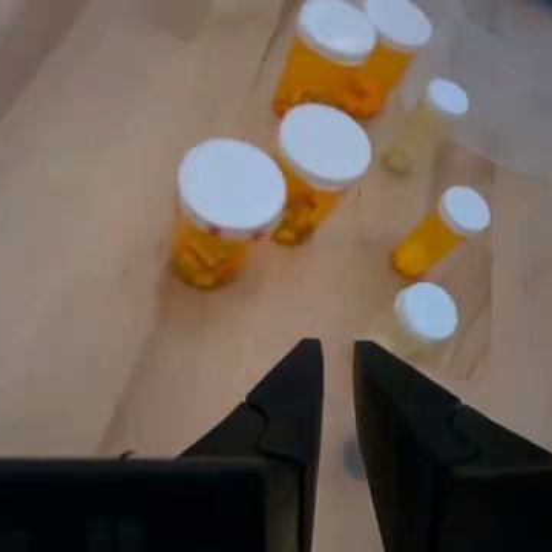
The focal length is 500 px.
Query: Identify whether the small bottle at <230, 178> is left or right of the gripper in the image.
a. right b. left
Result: b
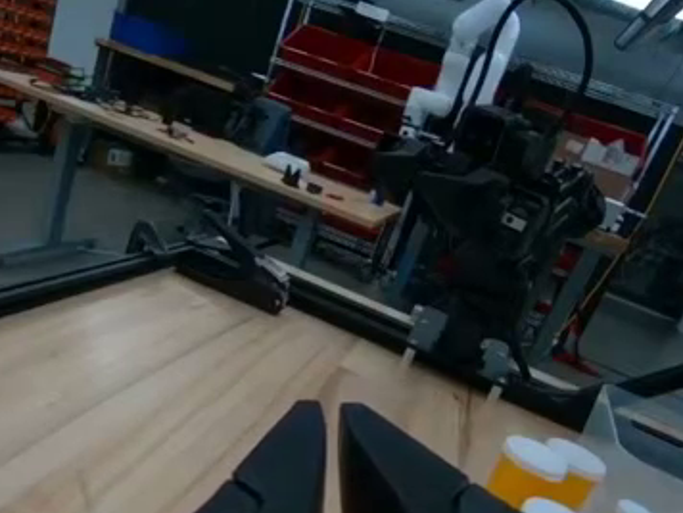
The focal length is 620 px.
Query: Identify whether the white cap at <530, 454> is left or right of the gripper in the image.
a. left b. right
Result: b
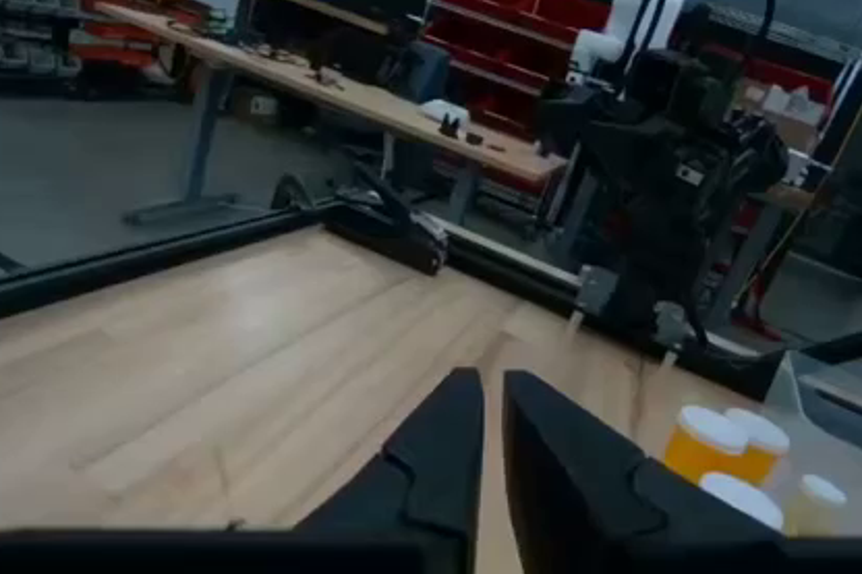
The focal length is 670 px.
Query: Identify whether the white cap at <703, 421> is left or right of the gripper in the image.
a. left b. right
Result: b
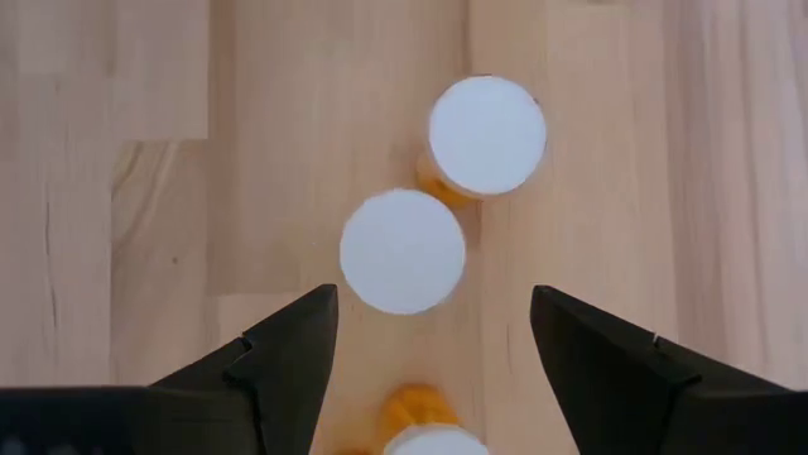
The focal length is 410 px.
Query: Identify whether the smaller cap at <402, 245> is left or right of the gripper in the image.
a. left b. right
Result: a
